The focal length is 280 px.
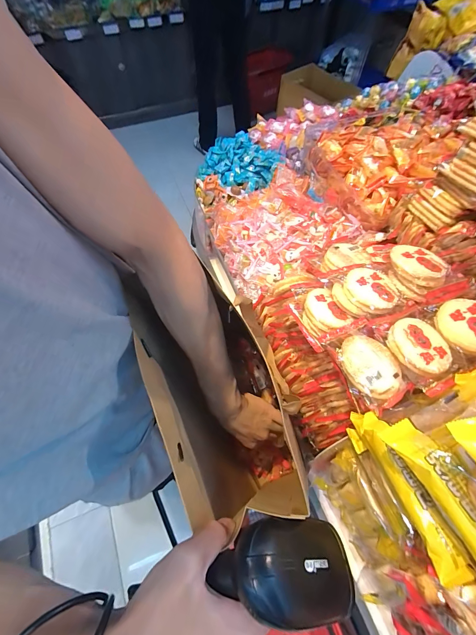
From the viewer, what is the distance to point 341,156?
57.3cm

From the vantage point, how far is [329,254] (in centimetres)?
48.0

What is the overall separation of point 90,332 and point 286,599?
0.25m

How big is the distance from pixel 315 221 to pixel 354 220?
76mm

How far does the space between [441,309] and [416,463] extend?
22.7cm

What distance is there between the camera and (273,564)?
0.660 feet

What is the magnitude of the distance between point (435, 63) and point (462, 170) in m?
0.62

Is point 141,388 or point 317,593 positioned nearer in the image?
point 317,593

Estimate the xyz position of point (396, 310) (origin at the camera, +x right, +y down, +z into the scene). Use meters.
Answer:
(0.208, -0.009, 0.371)

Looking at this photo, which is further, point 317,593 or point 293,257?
point 293,257

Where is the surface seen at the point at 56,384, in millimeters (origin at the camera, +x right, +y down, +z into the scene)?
(-154, 56, 240)

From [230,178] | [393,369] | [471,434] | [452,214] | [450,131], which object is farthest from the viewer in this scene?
[230,178]

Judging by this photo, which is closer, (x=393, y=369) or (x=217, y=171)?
(x=393, y=369)

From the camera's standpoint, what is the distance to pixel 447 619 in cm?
24.8

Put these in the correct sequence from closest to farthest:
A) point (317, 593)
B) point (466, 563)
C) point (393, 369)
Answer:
1. point (317, 593)
2. point (466, 563)
3. point (393, 369)

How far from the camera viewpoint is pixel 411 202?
460 mm

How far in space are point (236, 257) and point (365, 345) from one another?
369mm

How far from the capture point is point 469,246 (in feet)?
1.24

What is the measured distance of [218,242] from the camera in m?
0.68

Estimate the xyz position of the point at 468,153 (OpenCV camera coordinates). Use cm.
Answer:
(31.7, -22.6, 38.9)

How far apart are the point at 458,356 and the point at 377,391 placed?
0.12 meters

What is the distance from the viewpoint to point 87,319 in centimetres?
25.0

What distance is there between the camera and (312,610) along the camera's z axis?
200 mm
